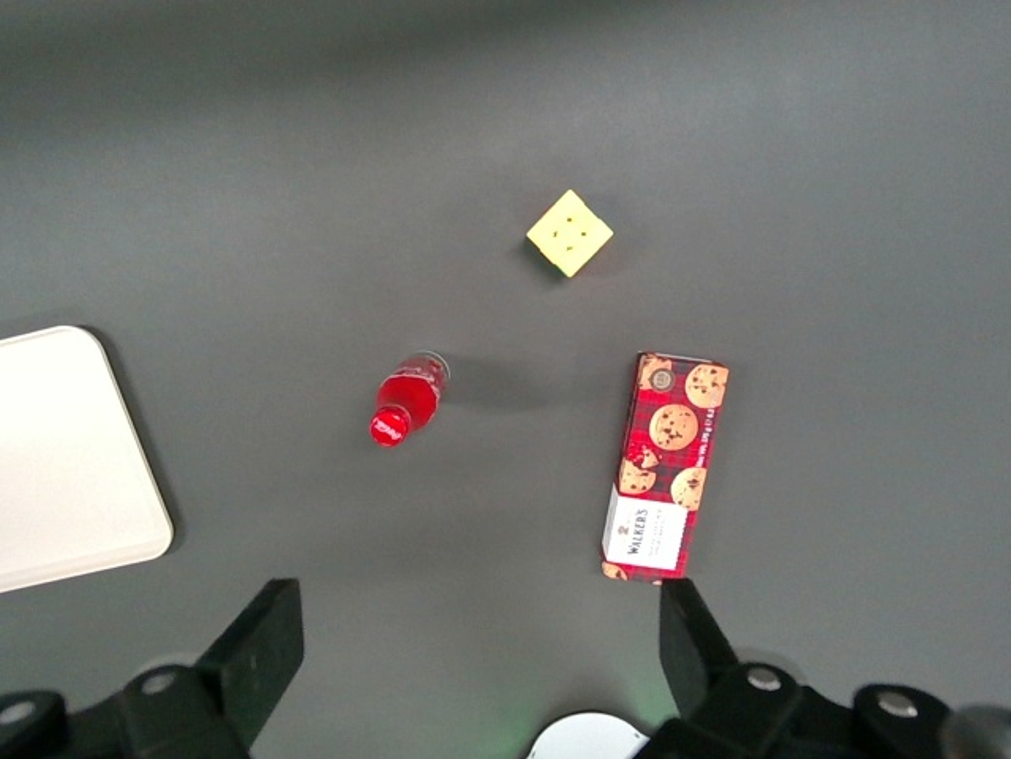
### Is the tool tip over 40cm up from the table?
yep

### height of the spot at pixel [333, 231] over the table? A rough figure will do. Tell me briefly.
Its height is 0cm.

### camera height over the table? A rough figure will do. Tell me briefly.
It's 62cm up.

